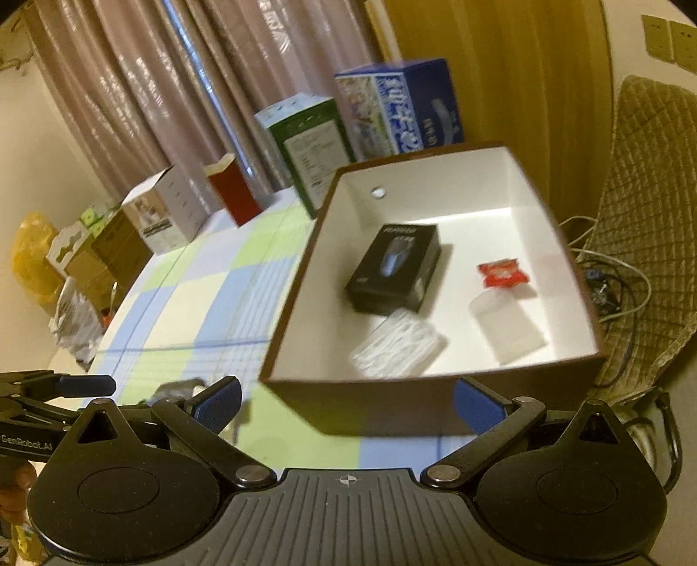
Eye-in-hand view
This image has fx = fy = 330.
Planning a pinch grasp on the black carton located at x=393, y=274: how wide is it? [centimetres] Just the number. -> 8.6
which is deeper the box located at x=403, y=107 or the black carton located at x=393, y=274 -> box
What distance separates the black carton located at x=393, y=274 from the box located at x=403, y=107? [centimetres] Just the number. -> 29.4
